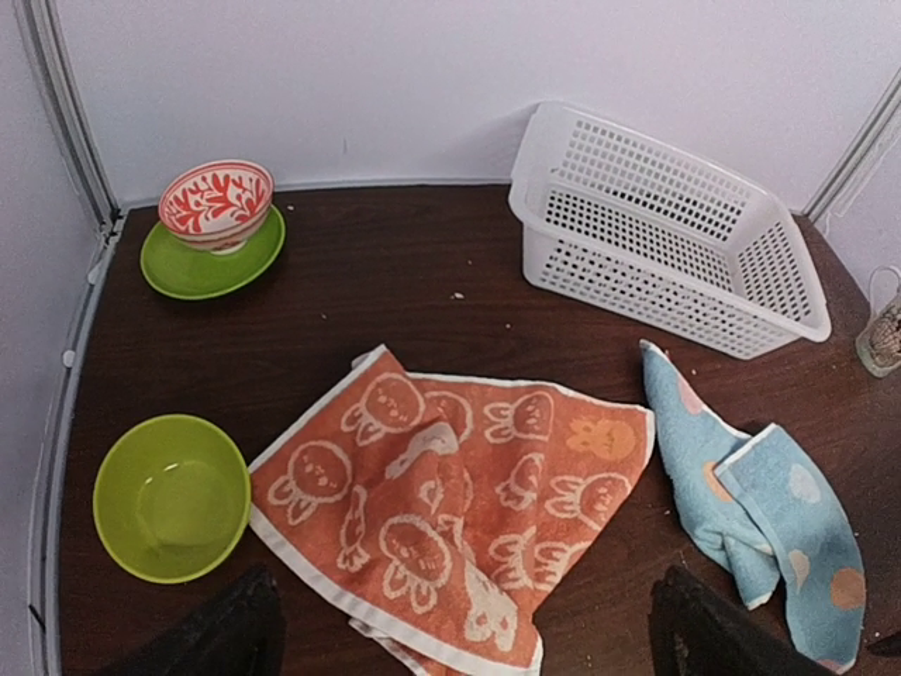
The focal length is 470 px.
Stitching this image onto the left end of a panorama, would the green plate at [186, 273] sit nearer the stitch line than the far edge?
no
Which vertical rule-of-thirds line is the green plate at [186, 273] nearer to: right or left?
left
